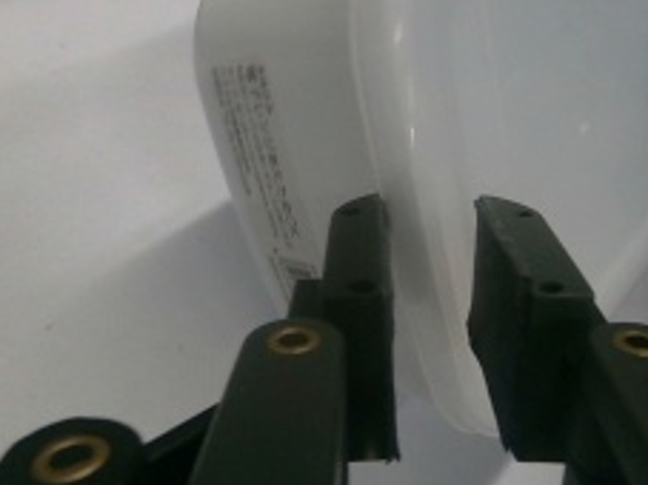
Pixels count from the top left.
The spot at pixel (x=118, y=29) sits 0.213 metres from the camera.
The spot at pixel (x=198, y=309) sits 0.170 metres from the camera.
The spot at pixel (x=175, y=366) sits 0.160 metres from the camera.
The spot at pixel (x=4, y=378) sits 0.147 metres from the camera.
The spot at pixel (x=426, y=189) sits 0.109 metres from the camera.
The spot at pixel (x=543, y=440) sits 0.081 metres from the camera.
